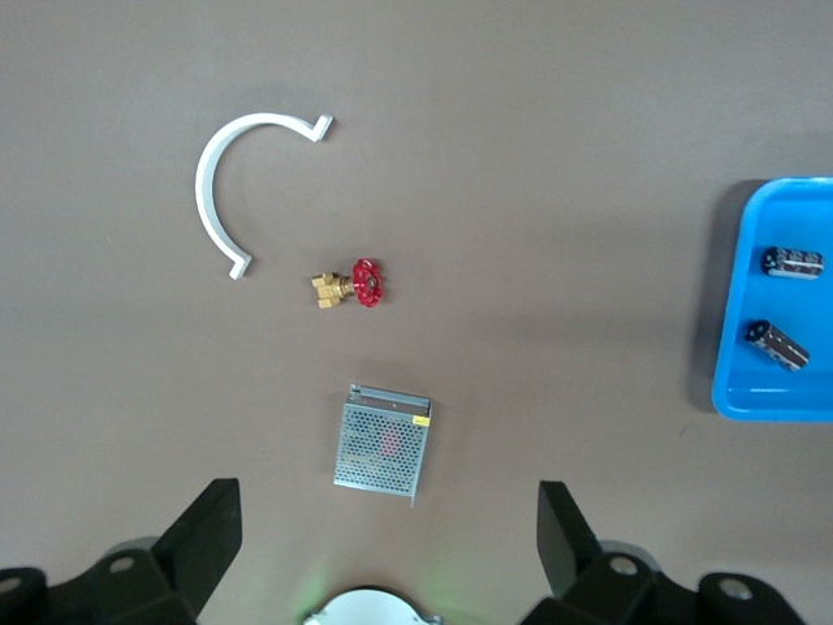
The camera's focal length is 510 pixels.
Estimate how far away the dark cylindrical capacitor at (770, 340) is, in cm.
52.5
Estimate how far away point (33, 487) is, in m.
0.669
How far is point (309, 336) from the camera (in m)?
0.591
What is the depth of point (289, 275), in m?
0.570
